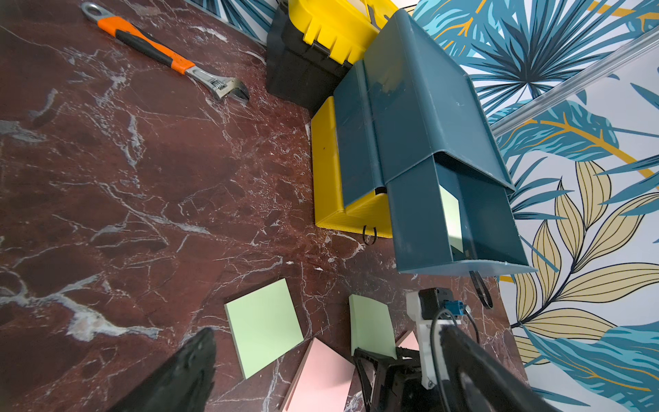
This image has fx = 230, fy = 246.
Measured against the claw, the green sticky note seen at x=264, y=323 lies left.
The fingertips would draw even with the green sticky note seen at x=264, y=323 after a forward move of 13 cm.
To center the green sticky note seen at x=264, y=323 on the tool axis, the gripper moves 8 cm left and 16 cm down.
